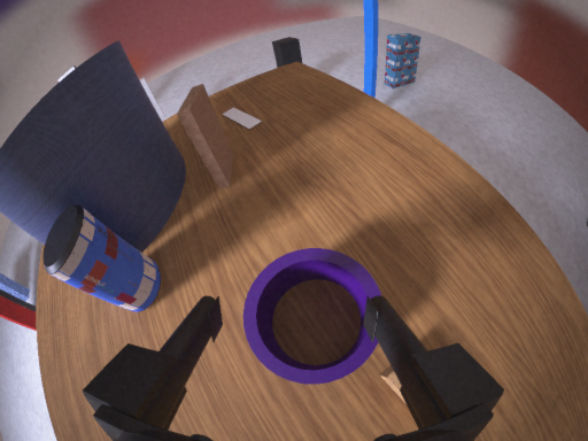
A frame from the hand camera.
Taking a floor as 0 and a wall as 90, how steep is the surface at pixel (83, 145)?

90 deg

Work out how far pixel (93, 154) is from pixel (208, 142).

12.0 cm

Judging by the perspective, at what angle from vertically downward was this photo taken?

33 deg

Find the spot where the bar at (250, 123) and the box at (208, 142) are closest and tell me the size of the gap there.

5.5 cm

